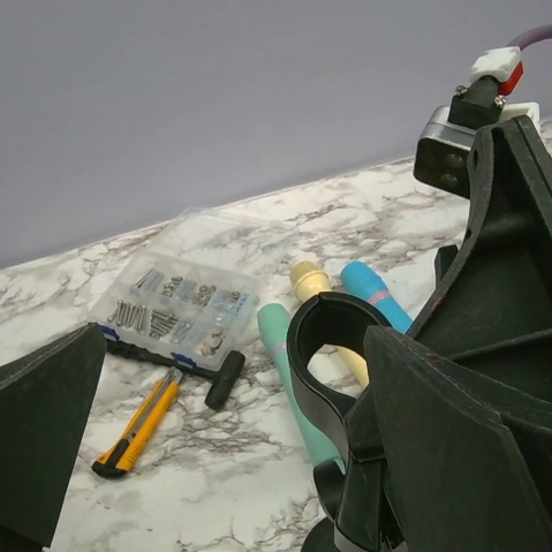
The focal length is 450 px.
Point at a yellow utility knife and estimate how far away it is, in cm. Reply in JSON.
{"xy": [113, 466], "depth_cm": 47.6}
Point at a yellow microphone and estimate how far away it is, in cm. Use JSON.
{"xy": [308, 279], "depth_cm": 57.4}
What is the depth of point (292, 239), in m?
0.691
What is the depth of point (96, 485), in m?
0.483
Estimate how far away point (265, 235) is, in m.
0.706
